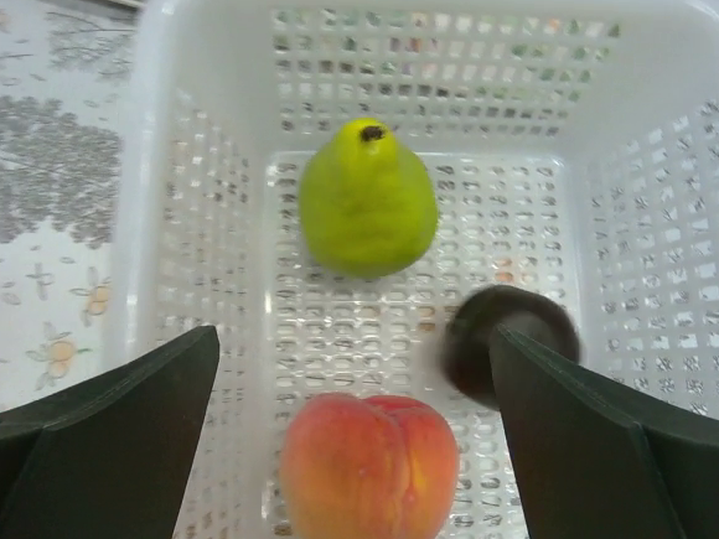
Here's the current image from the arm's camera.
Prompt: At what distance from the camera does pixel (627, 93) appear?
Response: 0.252m or so.

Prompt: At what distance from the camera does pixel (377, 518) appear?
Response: 0.180m or so.

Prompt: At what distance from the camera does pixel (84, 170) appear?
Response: 0.283m or so.

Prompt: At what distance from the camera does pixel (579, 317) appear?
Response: 0.290m or so.

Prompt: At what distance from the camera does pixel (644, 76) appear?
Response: 0.242m or so.

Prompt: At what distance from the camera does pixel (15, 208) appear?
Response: 0.275m or so.

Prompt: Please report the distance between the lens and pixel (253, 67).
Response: Depth: 0.233m.

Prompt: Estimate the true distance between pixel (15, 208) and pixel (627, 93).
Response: Somewhere around 0.342m.

